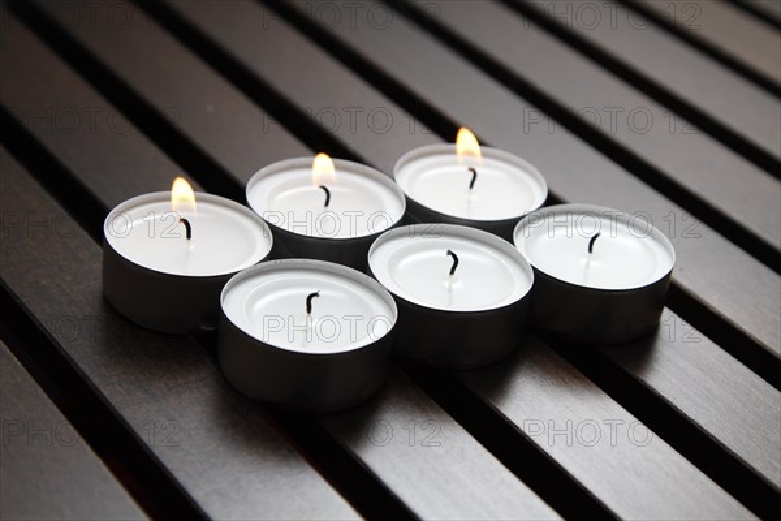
How far is the aluminum candle cup near [306, 334] from where the picture was taken? Use centimeters. 40.8 centimetres
How far is point [408, 430] from where the picture was taken? Use centimeters. 40.4 centimetres
How far is the metal rim of candle cup near [316, 267] from where the picture was taken? Use centimeters. 42.7 centimetres
How far is point [581, 431] from where the picture was taken? Use centimeters. 40.8 centimetres
How far is point [290, 73] from where the picture was taken? Use centimeters. 53.9 centimetres
How far is point [207, 430] from where the picture was taken? Use centimeters. 39.9 centimetres
